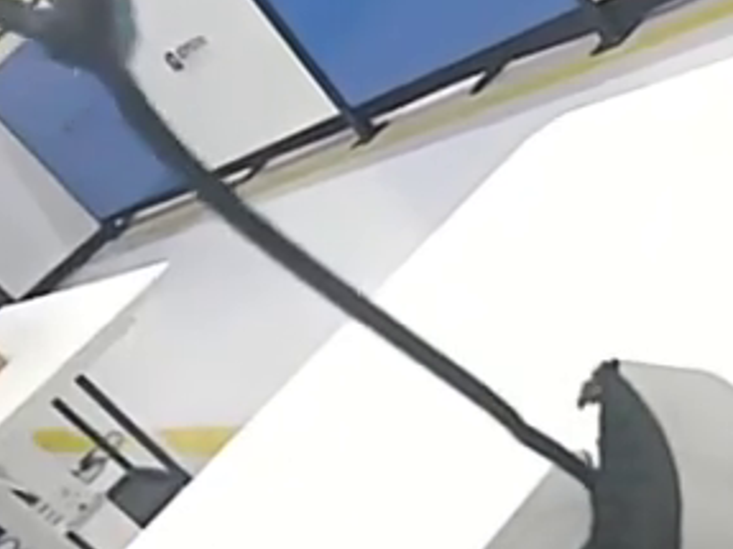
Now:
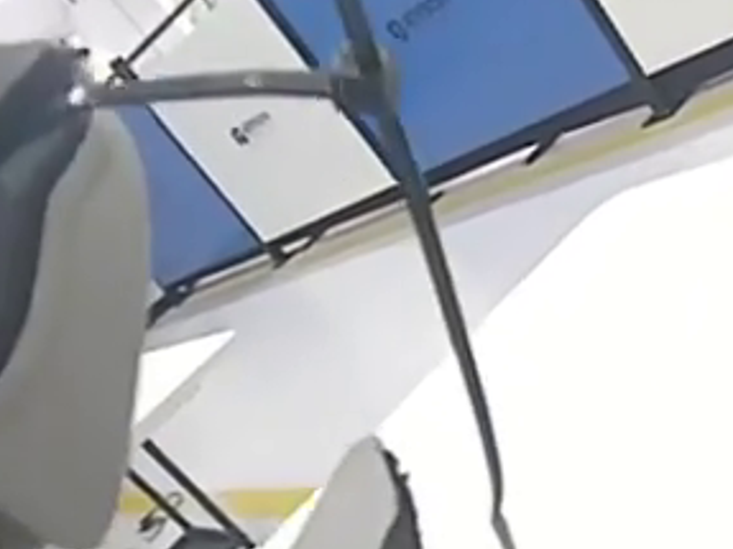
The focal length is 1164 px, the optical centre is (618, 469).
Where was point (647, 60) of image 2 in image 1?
out of view
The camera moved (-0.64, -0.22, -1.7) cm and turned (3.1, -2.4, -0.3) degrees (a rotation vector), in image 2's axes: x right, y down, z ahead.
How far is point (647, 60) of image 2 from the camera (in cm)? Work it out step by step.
Match in image 1: out of view, so can't triangulate
Depth ≈ 304.7 cm
